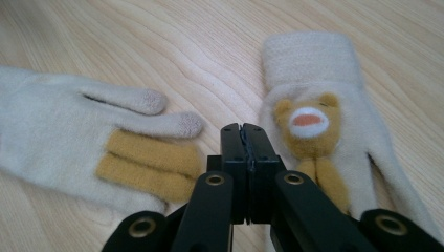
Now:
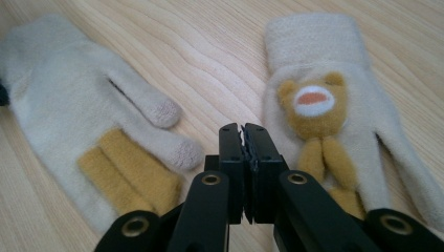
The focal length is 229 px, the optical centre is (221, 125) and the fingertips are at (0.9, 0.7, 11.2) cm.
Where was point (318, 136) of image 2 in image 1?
[312, 156]
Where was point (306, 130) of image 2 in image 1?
[300, 151]
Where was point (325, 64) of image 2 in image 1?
[320, 84]
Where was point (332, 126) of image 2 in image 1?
[326, 147]
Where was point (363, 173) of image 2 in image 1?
[355, 194]
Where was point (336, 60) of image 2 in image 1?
[331, 80]
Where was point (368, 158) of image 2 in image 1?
[359, 178]
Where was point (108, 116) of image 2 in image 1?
[103, 122]
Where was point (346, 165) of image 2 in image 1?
[338, 186]
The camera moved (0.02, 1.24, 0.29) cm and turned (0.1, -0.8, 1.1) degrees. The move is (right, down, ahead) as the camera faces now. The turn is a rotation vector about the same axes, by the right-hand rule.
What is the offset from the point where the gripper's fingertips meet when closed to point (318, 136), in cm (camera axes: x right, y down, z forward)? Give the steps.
Same point in image 1: (312, 156)
Lens distortion: small
With the camera's turn undone = (312, 156) rotated by (-0.1, 0.8, -1.1) degrees = (316, 155)
Parallax in y = 155 - 136 = 19 px
Pixels from centre = 155 - 125 = 30 px
Depth = (focal length × move down - pixels from centre × move ahead) / parallax = (229 × 1.24 - 30 × 0.29) / 19 = (283.96 - 8.7) / 19 = 275.26 / 19 = 14.5 cm
Right of the camera = (x - centre x) × depth / focal length = (318 - 221) × 14.5 / 229 = 6.1 cm
Down from the camera = (y - centre y) × depth / focal length = (136 - 125) × 14.5 / 229 = 0.7 cm
From the fingertips = (right, down, depth) - fingertips = (6.1, 0.7, 14.5) - (0.9, 0.7, 11.2) = (5.2, 0.0, 3.3) cm
Would the fingertips close on that exact spot? no
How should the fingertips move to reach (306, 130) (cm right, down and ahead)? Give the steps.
Same point in image 1: (300, 151)
Lens distortion: small
With the camera's turn undone = (300, 151) rotated by (-0.1, 0.8, -1.1) degrees = (304, 150)
Parallax in y = 150 - 130 = 20 px
Pixels from centre = 150 - 125 = 25 px
Depth = (focal length × move down - pixels from centre × move ahead) / parallax = (229 × 1.24 - 25 × 0.29) / 20 = (283.96 - 7.25) / 20 = 276.71 / 20 = 13.8 cm
Right of the camera = (x - centre x) × depth / focal length = (306 - 221) × 13.8 / 229 = 5.1 cm
Down from the camera = (y - centre y) × depth / focal length = (130 - 125) × 13.8 / 229 = 0.3 cm
From the fingertips = (right, down, depth) - fingertips = (5.1, 0.3, 13.8) - (0.9, 0.7, 11.2) = (4.2, -0.4, 2.6) cm
Would the fingertips close on that exact spot? no
